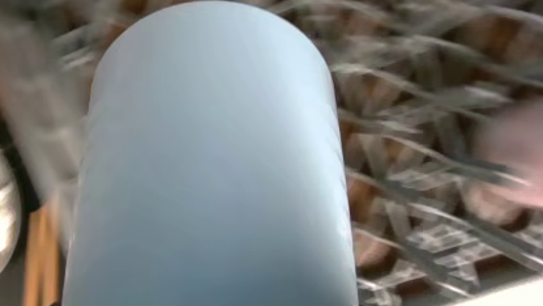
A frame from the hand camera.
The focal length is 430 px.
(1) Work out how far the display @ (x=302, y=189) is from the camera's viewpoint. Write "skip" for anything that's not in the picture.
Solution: skip
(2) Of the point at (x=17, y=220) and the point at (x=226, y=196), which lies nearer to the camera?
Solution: the point at (x=226, y=196)
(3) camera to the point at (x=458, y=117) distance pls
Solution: roughly 34.4 cm
